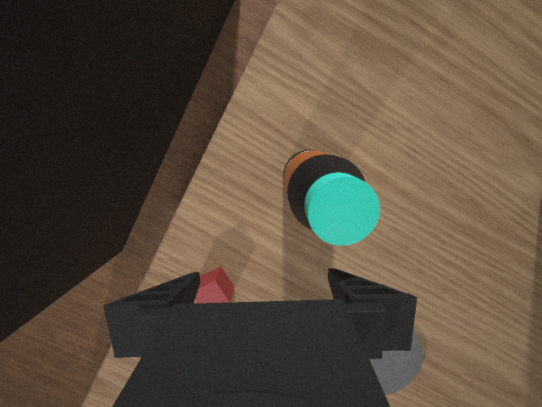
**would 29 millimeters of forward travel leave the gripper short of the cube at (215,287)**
yes

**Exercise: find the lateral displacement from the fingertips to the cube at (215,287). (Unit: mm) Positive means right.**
-41

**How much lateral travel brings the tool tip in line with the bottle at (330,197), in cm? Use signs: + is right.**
3

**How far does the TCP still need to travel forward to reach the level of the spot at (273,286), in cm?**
7

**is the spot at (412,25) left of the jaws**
no

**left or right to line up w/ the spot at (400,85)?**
right

